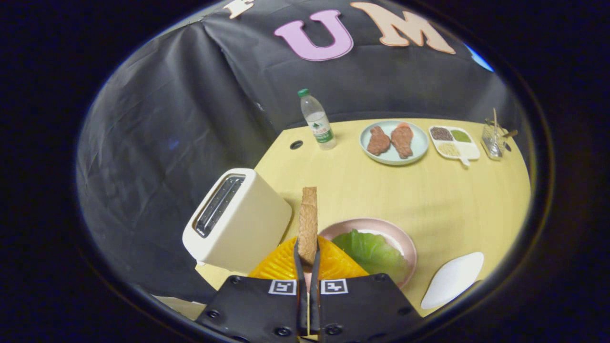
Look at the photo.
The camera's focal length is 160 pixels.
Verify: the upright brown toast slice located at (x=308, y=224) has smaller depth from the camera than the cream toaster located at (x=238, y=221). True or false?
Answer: True
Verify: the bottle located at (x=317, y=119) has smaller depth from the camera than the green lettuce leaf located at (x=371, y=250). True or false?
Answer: False
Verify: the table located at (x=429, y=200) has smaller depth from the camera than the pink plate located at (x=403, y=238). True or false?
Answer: False
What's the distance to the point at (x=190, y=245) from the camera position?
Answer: 18.3 centimeters
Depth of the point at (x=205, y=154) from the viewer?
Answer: 55.4 centimeters
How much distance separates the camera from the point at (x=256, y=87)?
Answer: 59.2 centimeters
